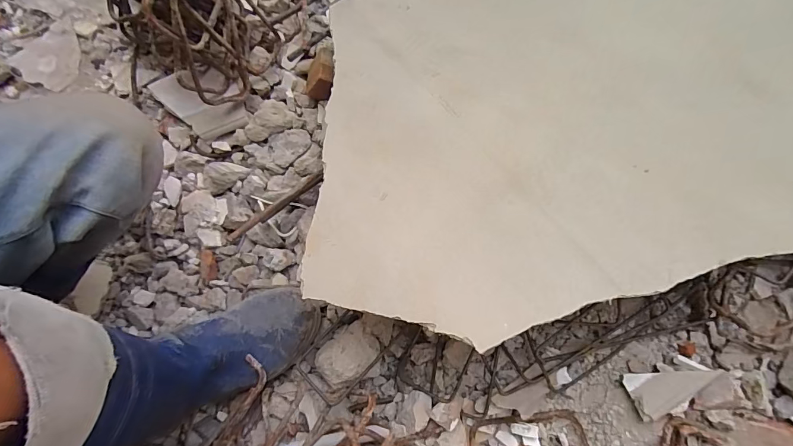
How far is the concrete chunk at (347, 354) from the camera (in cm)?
51.2
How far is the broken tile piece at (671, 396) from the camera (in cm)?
48.5
